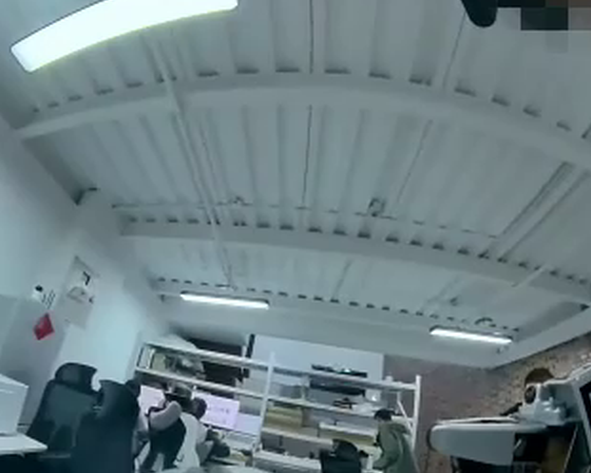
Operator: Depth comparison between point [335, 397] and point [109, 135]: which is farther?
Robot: Point [335, 397] is further away.
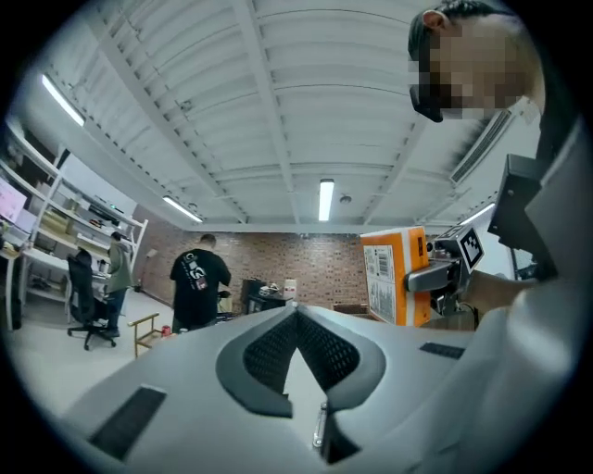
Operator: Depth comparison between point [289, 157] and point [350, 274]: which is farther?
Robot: Point [350, 274] is further away.
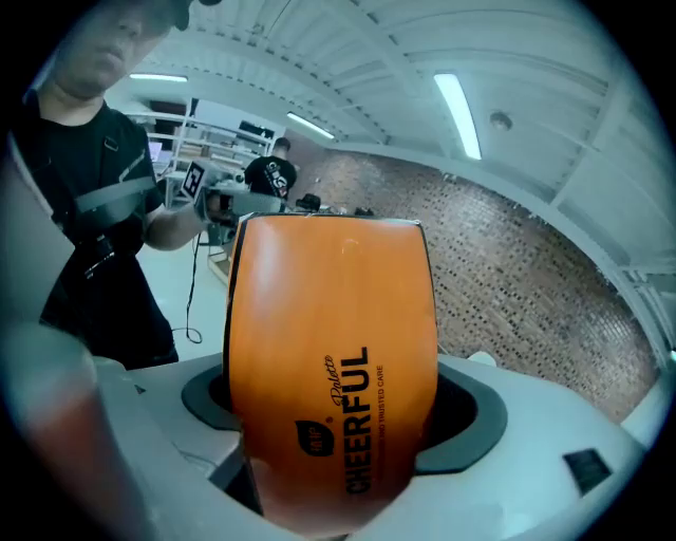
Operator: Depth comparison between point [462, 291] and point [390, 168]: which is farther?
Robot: Point [390, 168] is further away.
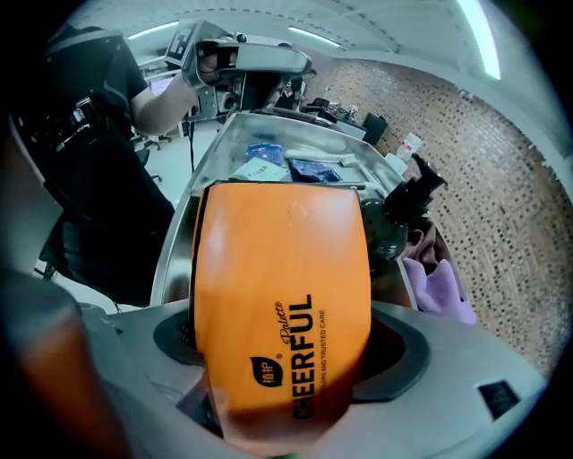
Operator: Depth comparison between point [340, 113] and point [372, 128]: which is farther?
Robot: Point [372, 128] is further away.
